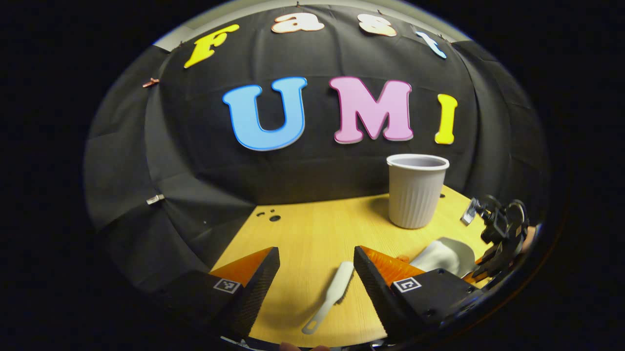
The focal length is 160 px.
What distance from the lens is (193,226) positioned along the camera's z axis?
1.636 feet

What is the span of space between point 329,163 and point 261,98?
0.362 meters

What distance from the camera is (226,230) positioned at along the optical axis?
60.5 centimetres

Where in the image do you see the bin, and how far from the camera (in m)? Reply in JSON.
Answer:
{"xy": [416, 192], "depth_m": 0.364}

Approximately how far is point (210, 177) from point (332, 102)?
0.575m

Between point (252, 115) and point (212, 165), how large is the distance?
27.6cm

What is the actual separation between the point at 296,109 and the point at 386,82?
1.190 ft

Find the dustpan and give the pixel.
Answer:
(447, 256)

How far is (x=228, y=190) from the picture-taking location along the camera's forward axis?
58.2cm

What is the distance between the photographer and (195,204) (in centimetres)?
52.5

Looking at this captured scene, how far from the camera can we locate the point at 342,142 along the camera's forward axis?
1.724ft

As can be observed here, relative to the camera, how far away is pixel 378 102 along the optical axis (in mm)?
464

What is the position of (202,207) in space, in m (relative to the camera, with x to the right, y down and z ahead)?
(-0.478, 0.145, 0.546)

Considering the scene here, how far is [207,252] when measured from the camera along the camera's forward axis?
49.4cm

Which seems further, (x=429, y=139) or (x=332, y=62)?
(x=429, y=139)

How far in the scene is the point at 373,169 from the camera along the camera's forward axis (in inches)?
22.78

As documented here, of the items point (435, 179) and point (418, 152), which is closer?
point (435, 179)

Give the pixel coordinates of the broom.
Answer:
(331,295)

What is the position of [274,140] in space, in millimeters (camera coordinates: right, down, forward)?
(-129, -146, 506)

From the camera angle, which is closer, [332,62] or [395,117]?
[332,62]
